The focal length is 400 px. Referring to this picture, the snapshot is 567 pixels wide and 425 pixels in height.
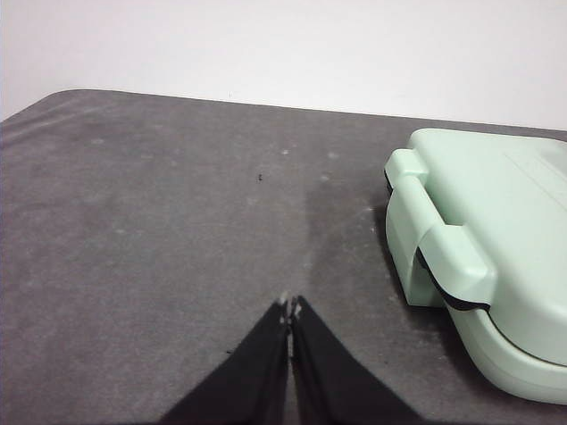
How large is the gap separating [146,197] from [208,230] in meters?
0.086

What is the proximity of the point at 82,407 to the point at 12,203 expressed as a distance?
0.244 m

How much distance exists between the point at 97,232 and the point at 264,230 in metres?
0.144

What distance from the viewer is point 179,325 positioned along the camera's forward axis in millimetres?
272

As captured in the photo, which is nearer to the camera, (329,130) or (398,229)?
(398,229)

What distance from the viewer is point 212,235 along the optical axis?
0.362 meters

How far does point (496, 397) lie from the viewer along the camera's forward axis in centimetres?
24.1

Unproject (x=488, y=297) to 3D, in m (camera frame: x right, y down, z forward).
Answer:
(0.112, 0.047, 0.220)

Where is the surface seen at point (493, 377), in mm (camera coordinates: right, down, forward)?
(119, 94, 229)

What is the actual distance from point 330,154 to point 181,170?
19.8cm

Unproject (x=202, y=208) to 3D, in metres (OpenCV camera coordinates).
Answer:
(-0.080, -0.004, 0.399)

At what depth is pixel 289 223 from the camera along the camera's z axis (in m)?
0.388

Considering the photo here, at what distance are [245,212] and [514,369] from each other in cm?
26.1

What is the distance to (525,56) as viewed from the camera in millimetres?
663

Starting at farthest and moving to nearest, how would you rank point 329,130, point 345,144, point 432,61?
point 432,61 > point 329,130 > point 345,144

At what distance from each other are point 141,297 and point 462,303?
211 mm

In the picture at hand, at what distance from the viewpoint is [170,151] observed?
1.669 feet

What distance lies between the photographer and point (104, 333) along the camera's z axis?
0.262 meters

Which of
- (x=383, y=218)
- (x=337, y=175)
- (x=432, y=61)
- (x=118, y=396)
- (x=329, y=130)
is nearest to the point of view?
(x=118, y=396)

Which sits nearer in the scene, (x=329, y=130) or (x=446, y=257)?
(x=446, y=257)

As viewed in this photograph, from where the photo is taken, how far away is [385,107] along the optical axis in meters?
0.708

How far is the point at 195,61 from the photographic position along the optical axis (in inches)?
26.21

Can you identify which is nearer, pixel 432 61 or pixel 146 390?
pixel 146 390
